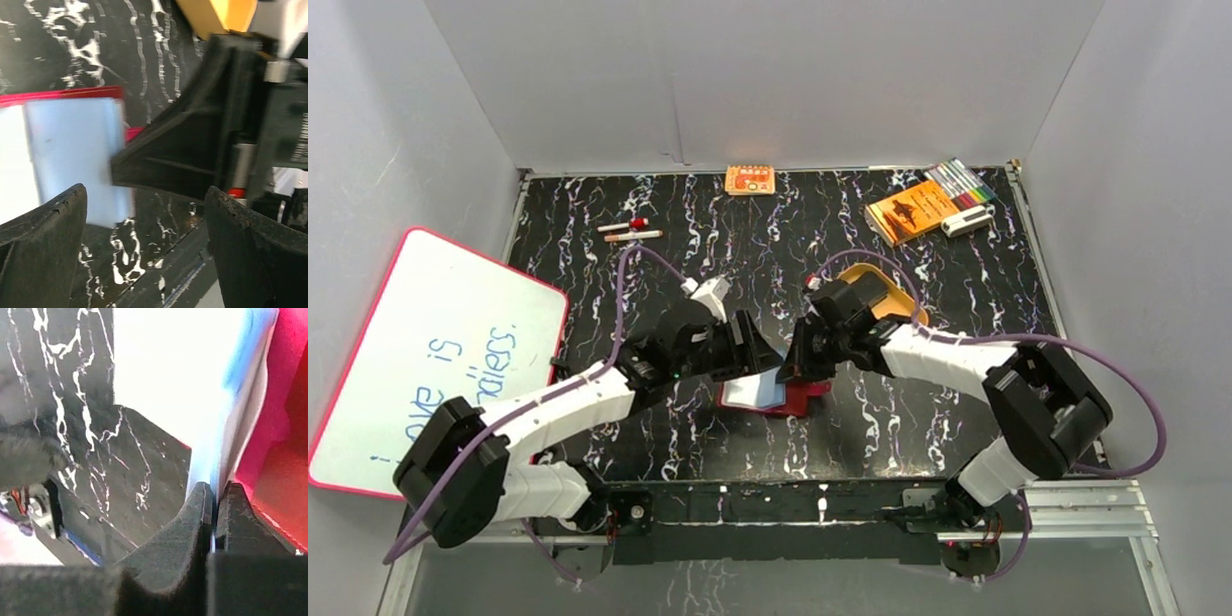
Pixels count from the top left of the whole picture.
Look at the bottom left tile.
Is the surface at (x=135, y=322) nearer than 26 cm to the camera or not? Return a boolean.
True
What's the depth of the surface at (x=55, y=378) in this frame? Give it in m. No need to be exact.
Its depth is about 0.31 m.
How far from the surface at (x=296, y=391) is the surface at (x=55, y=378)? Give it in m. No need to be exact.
I get 0.20 m.
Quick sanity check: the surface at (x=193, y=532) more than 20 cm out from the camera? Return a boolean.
False
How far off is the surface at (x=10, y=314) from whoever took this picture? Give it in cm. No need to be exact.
I'd estimate 32 cm.
